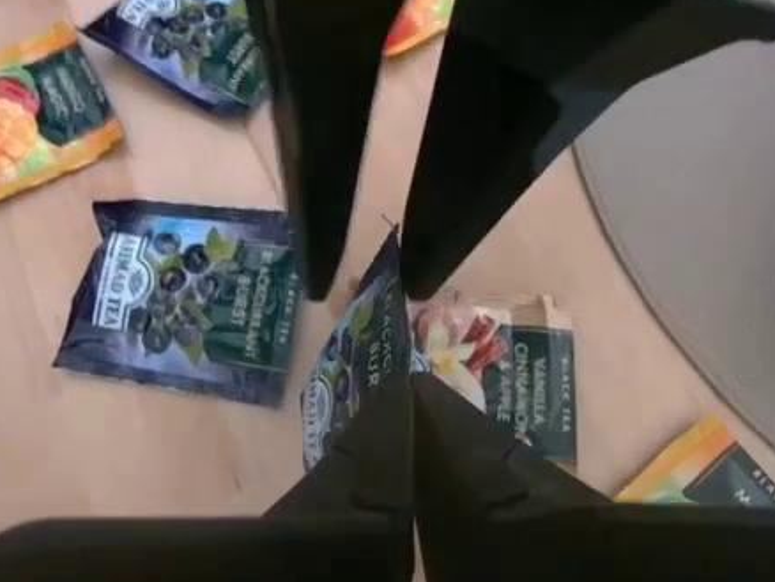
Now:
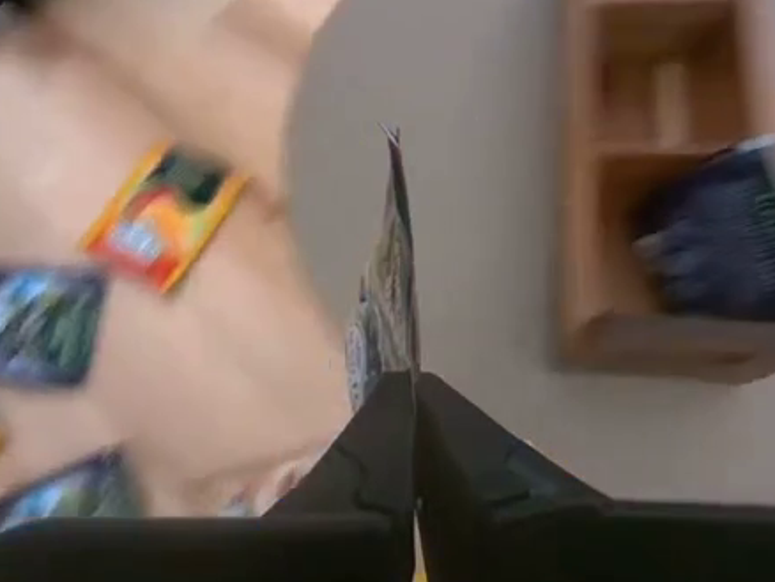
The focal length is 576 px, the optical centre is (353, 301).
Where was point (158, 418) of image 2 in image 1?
hidden
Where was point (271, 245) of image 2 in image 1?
hidden
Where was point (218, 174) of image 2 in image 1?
out of view
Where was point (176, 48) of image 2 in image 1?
out of view
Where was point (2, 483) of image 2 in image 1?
[98, 192]
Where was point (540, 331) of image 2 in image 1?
out of view
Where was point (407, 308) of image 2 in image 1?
moved
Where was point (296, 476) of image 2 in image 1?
[489, 325]
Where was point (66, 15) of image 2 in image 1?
out of view
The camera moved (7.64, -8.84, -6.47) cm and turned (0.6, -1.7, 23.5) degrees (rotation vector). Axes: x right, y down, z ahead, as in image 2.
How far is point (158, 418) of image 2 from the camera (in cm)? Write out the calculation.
In image 1: hidden, so can't triangulate
Depth ≈ 27.7 cm
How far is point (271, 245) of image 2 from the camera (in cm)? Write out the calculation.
In image 1: hidden, so can't triangulate
Depth ≈ 29.6 cm
